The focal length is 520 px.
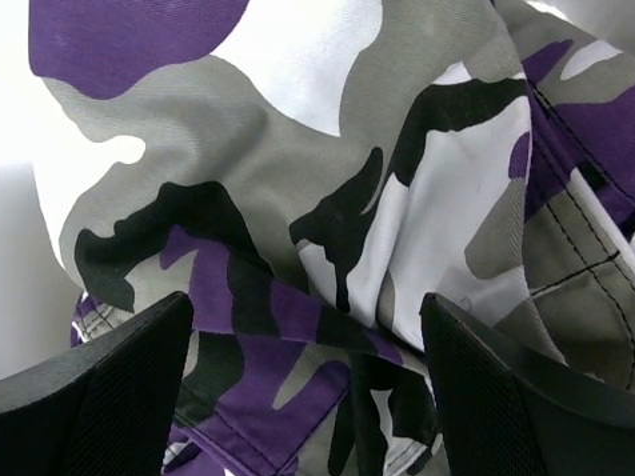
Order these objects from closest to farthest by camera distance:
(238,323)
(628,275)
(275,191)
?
(628,275) → (238,323) → (275,191)

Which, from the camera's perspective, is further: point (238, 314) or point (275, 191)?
point (275, 191)

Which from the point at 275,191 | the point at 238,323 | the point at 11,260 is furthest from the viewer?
the point at 11,260

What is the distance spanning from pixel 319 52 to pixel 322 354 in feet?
0.381

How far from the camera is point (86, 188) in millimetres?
195

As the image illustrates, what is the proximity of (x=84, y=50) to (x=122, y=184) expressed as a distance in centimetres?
4.7

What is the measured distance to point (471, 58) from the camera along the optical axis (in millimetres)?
146

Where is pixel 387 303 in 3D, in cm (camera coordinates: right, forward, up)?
(2.4, 17.7, -2.2)

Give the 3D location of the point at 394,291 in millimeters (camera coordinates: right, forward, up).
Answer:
(25, 175, -18)

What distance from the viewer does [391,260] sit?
0.579 feet

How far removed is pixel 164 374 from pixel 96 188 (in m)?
0.099

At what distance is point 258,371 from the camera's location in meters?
0.201

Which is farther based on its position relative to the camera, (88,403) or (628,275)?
(628,275)

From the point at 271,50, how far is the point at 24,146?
0.123 metres

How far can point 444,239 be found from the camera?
0.492 ft

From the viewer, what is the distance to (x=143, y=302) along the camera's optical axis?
0.181 m

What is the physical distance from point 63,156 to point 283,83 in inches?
3.54

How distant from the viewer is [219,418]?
196mm

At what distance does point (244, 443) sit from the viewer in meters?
0.197

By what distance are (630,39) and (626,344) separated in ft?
0.541

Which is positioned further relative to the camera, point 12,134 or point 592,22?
point 592,22

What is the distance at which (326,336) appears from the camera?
174 millimetres

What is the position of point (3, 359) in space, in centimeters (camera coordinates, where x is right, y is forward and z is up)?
(-13.6, 22.2, -5.3)
